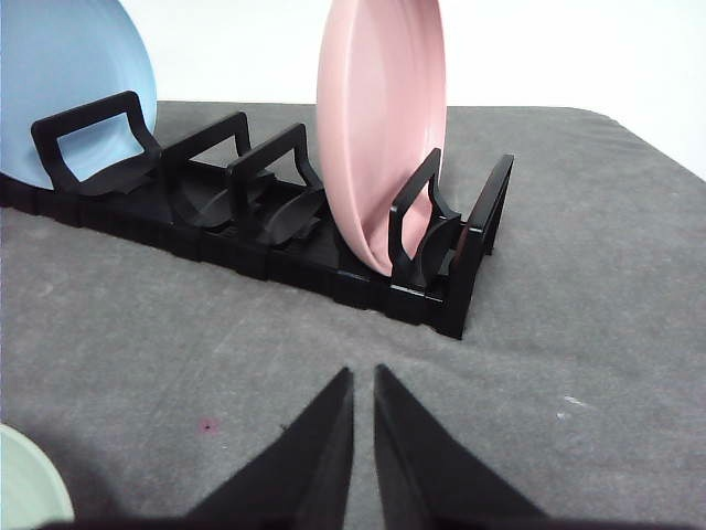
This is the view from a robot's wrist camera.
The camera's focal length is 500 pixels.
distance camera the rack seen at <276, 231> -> Its depth is about 36.4 cm.
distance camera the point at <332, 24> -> Its depth is about 23.5 cm.
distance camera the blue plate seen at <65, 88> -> Its depth is about 42.8 cm.
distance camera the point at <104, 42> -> Its depth is about 45.5 cm.
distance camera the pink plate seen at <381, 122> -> Its depth is about 35.1 cm.
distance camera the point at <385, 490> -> Its depth is about 9.1 cm.
